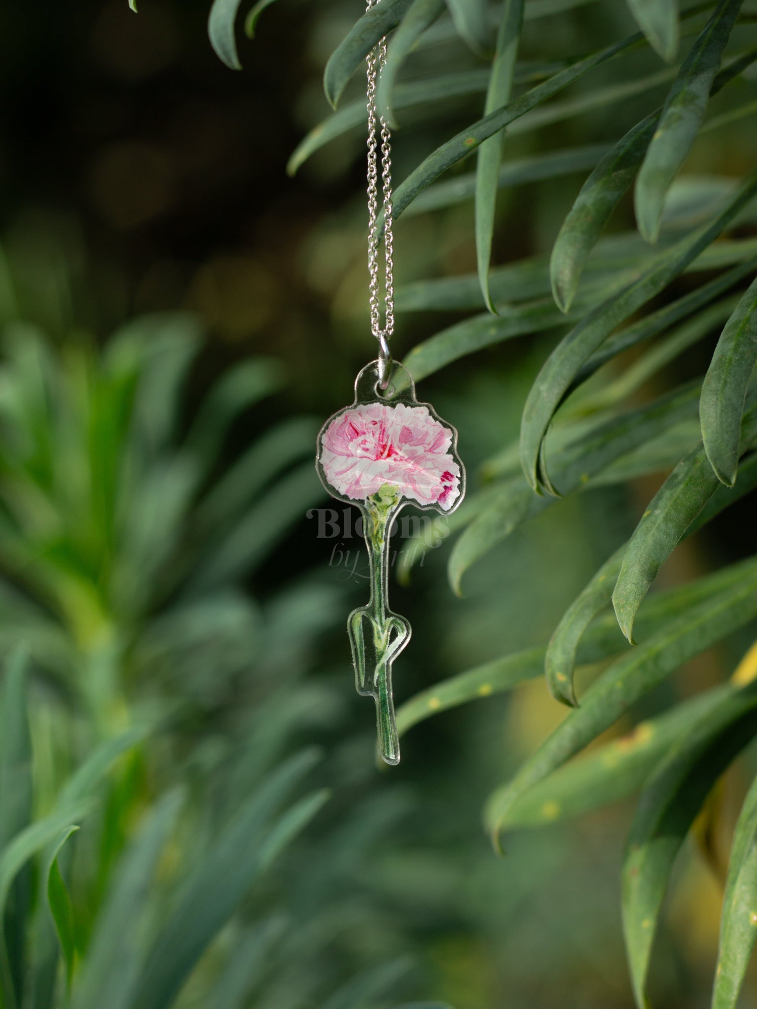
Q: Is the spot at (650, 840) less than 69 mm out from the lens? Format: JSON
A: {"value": false}
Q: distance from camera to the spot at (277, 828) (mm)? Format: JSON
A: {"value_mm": 162}
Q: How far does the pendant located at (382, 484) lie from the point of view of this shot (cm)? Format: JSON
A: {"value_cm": 14.3}
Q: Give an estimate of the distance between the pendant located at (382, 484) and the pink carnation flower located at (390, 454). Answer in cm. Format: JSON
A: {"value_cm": 0.3}
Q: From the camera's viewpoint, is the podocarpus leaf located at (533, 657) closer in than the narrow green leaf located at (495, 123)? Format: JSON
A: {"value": false}
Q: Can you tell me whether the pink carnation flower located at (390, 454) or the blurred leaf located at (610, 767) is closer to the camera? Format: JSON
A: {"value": "pink carnation flower"}
